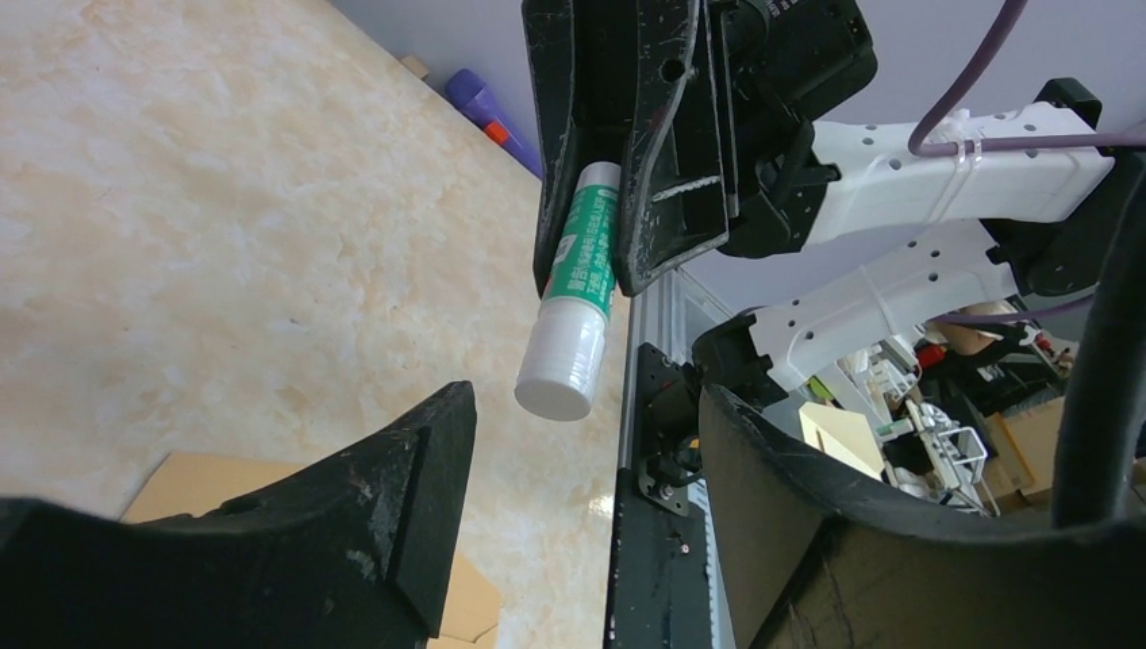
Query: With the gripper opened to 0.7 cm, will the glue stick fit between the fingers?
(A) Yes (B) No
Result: B
